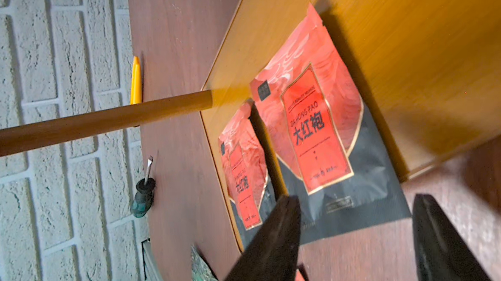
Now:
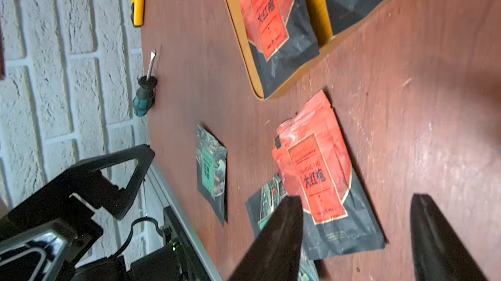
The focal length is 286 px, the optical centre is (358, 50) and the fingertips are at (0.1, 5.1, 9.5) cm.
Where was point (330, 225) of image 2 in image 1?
out of view
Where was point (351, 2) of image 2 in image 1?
[313, 217]
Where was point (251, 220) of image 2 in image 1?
out of view
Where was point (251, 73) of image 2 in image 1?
[234, 227]
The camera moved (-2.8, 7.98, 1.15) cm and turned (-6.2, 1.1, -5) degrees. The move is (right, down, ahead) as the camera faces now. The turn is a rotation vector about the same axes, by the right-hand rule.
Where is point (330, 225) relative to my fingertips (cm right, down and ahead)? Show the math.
In image 1: out of view, so can't triangulate
Depth ≈ 18.7 cm
Right of the camera ≈ -1.8 cm
Down from the camera ≈ 10.7 cm
Offset = (right, down, depth) − fingertips = (-1.8, 10.7, 18.7) − (0.1, 5.1, 9.5) = (-1.9, 5.6, 9.2) cm
Between the fingers? no
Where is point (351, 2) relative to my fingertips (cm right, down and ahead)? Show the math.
In image 1: (313, 217)
Lens distortion: small, but non-square pixels can throw off triangulation
Depth ≈ 13.5 cm
Right of the camera ≈ -0.3 cm
Down from the camera ≈ -2.1 cm
Offset = (right, down, depth) − fingertips = (-0.3, -2.1, 13.5) − (0.1, 5.1, 9.5) = (-0.4, -7.2, 4.0) cm
Between the fingers? no
